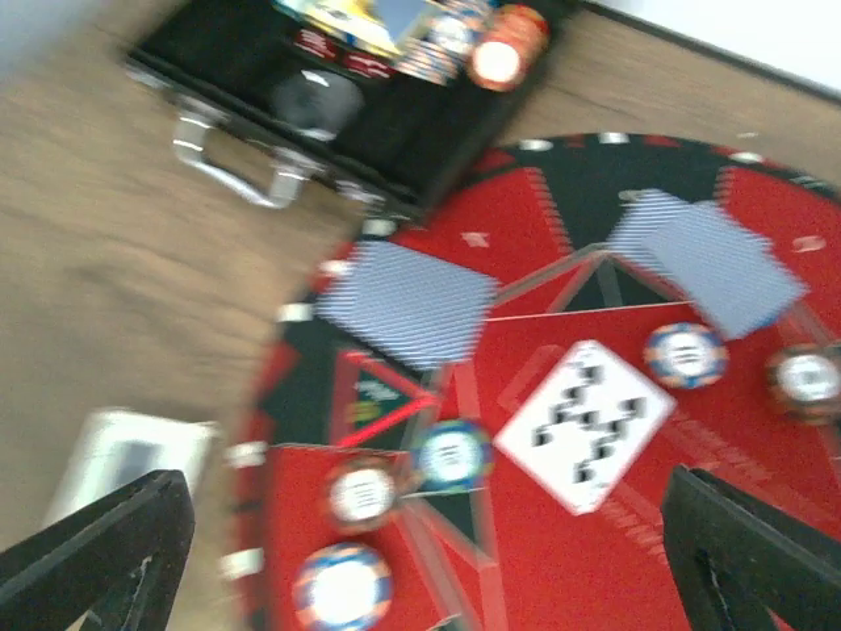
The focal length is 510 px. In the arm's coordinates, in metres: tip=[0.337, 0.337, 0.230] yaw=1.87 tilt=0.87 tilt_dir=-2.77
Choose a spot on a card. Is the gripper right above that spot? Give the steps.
Card: pixel (588, 421)
Spot straight below the gripper: (454, 534)
Offset right in the image ≈ 0.080 m
Offset up in the image ≈ 0.061 m
Image right, in the arm's axes = (cos(yaw), sin(yaw)) = (cos(1.87), sin(1.87)) = (-0.295, 0.956)
Image up, in the arm's axes = (-sin(yaw), cos(yaw)) = (-0.956, -0.295)
Move = offset right × image right + offset up × image up = 0.080 × (-0.295, 0.956) + 0.061 × (-0.956, -0.295) = (-0.082, 0.058) m
Target = tip + move = (0.337, 0.337) + (-0.082, 0.058) = (0.255, 0.395) m
Length of the move = √((-0.082)² + 0.058²) = 0.100 m
Lined up (within 0.02 m)? 0.100 ≥ 0.02, so no
